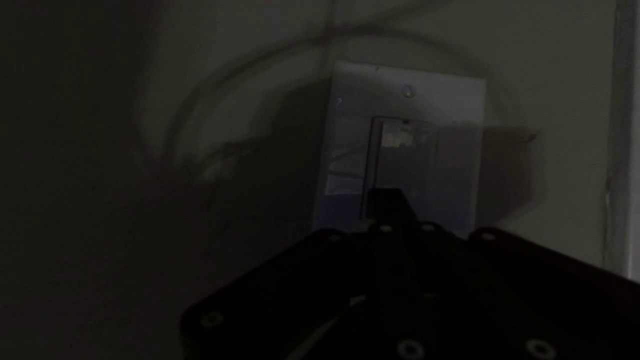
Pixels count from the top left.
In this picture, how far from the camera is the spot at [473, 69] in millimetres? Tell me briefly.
The z-distance from the camera to the spot at [473, 69] is 206 millimetres.
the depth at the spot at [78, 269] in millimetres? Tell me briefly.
Relative to the camera, the spot at [78, 269] sits at a depth of 198 millimetres.
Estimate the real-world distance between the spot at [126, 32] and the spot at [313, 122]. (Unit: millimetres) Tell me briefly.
Straight-line distance, the spot at [126, 32] to the spot at [313, 122]: 120 millimetres.
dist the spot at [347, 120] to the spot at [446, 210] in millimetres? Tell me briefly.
The distance from the spot at [347, 120] to the spot at [446, 210] is 67 millimetres.
